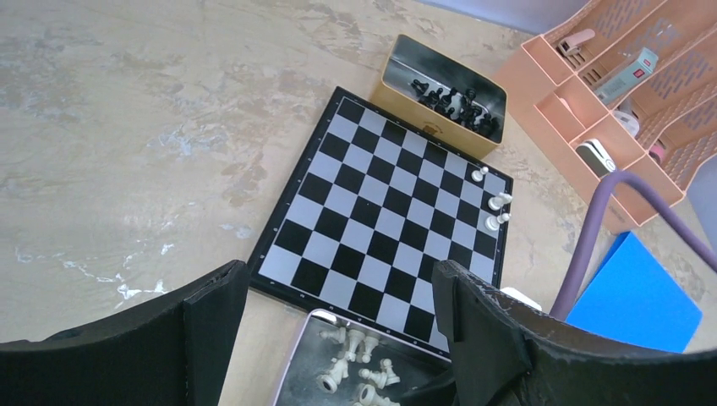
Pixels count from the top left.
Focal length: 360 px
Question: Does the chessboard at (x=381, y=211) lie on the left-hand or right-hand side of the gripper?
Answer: My answer: right.

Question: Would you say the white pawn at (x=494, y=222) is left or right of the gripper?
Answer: Right, as far as I can tell.

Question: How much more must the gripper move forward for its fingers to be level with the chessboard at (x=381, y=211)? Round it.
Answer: Close to 0.20m.

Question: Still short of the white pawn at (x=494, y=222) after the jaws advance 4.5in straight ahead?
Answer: yes

